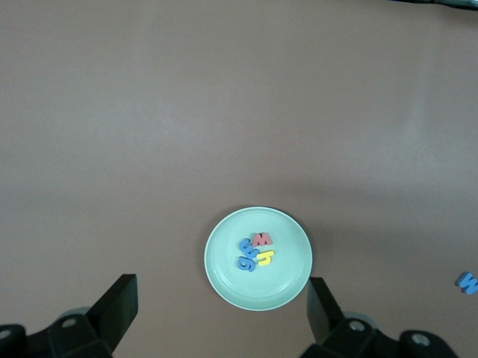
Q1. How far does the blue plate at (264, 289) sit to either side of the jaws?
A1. Right 0.055 meters.

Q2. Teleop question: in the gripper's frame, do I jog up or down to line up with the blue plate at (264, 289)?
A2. Down.

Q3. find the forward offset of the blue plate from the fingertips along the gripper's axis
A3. 0.381 meters.

